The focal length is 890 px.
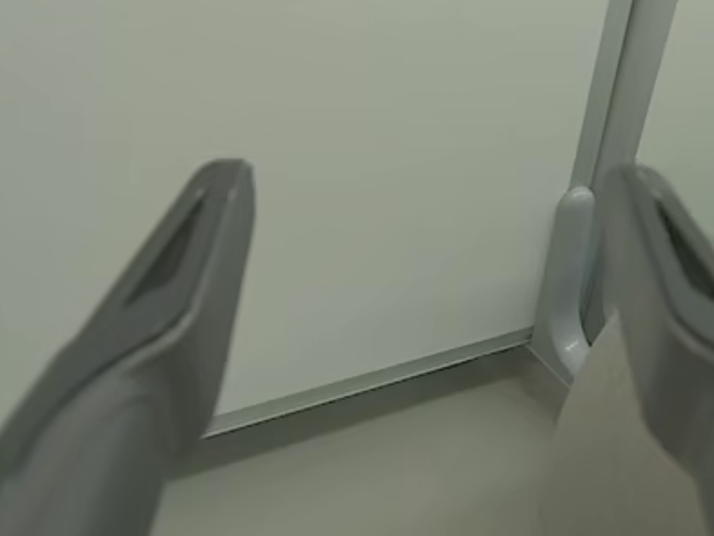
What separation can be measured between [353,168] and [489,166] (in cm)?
13.6

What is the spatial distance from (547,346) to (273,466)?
285 mm

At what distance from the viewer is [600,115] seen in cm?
79.0

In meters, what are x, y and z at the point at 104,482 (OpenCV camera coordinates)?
(-0.020, 0.017, 0.074)

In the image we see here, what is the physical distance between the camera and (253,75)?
1.974 feet

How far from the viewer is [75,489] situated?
7.2 centimetres

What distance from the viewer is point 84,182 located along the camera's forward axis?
1.933 ft

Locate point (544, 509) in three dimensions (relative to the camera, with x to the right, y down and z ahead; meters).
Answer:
(0.132, 0.166, 0.634)

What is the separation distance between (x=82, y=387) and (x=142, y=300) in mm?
12

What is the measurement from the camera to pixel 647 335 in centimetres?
8.9

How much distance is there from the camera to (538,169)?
78.6 cm

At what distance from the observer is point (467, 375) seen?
94.1 centimetres

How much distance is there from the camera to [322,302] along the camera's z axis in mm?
748

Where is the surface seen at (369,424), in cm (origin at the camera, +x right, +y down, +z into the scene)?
(1.6, 14.6, 87.2)

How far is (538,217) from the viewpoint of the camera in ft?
2.691

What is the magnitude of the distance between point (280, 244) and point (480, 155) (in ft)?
0.615

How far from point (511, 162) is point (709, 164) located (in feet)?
0.883

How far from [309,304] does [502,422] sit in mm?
261
